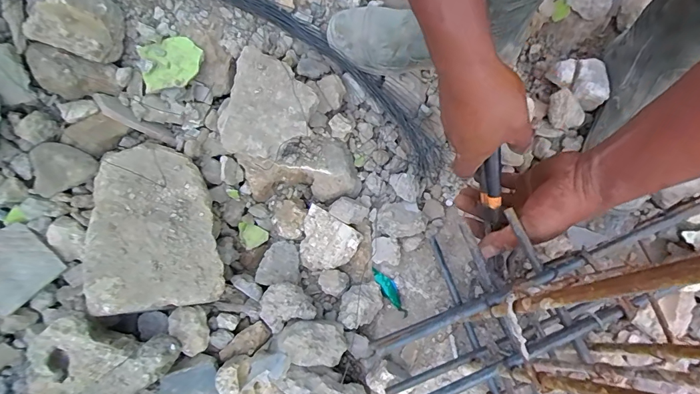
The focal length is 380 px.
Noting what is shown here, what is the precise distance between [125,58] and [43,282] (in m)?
0.285

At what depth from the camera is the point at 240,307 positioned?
47.1cm

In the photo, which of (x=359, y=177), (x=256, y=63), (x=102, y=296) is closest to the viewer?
(x=102, y=296)

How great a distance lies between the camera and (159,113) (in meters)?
0.484

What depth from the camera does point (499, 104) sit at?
1.097 feet

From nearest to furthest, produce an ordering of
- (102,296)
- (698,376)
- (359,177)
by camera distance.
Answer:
(698,376)
(102,296)
(359,177)

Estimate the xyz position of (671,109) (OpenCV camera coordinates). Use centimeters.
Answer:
(25.2, -6.8, 30.0)

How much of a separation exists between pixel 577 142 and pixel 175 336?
0.602 meters

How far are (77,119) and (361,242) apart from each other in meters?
0.382

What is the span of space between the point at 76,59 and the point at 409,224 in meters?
0.440

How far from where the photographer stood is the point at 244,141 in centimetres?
45.2

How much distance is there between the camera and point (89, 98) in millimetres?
466

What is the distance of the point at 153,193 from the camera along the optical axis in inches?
17.57

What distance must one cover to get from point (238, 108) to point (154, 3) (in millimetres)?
181

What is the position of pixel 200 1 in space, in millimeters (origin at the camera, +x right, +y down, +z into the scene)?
(-196, -257, 501)

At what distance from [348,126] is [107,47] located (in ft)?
0.987

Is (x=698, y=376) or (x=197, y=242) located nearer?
(x=698, y=376)

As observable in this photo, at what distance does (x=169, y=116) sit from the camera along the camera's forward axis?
0.491 metres

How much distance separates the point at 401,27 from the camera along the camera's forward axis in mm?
506

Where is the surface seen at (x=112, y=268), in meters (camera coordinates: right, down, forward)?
(-0.256, 0.077, 0.413)

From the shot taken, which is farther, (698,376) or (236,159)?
(236,159)

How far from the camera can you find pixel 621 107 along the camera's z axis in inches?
20.11

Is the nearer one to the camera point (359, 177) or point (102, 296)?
point (102, 296)
